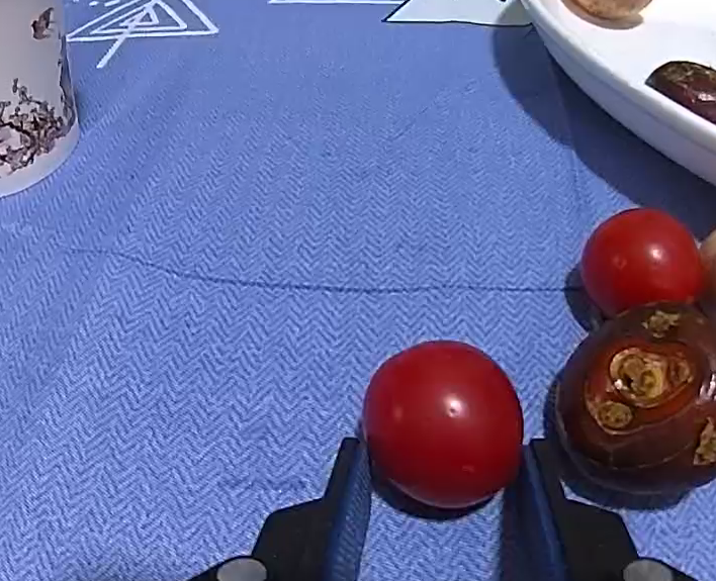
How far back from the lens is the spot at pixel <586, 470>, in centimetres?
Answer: The spot at pixel <586, 470> sits about 11.8 centimetres away.
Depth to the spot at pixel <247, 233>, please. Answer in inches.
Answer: About 6.9 inches.
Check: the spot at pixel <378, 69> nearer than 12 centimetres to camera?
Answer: No.
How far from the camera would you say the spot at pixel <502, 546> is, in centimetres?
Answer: Its depth is about 11.5 centimetres.
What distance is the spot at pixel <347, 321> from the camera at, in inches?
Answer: The camera is 6.1 inches from the spot at pixel <347, 321>.
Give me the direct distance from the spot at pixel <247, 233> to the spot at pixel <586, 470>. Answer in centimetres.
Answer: About 11.0 centimetres apart.
